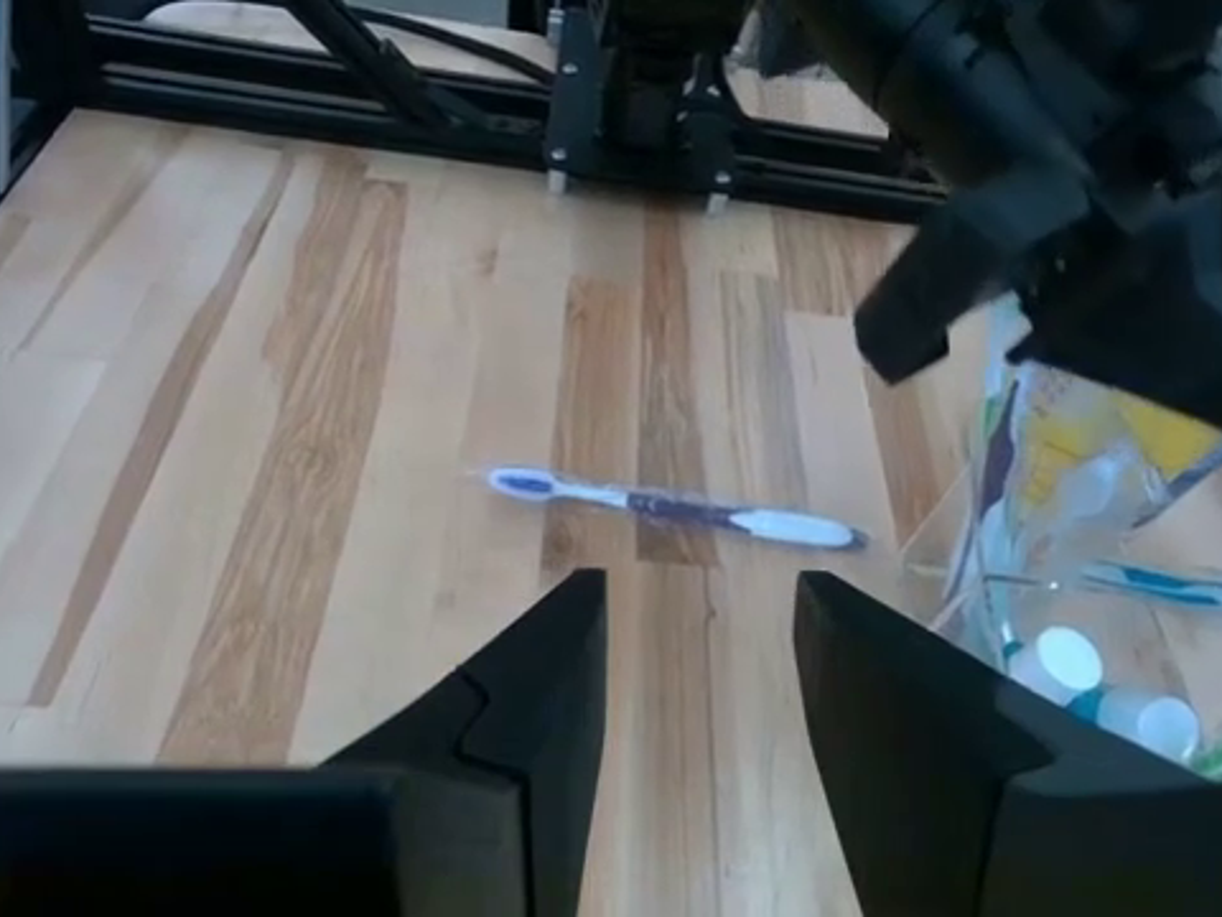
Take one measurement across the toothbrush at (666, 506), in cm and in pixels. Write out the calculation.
True size ≈ 18.9 cm
Opposite edges: (487, 477), (866, 540)
Apparent size = √((866 − 487)² + (540 − 477)²) = 384 px
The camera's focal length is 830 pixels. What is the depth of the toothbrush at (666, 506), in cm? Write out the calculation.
Depth = focal length × true size ÷ apparent size = 830 × 18.9 ÷ 384 = 40.9 cm
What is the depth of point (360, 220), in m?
0.49
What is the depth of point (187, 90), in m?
0.52
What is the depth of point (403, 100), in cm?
51.4
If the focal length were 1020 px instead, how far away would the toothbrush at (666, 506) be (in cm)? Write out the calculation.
Depth = focal length × true size ÷ apparent size = 1020 × 18.9 ÷ 384 = 50.2 cm
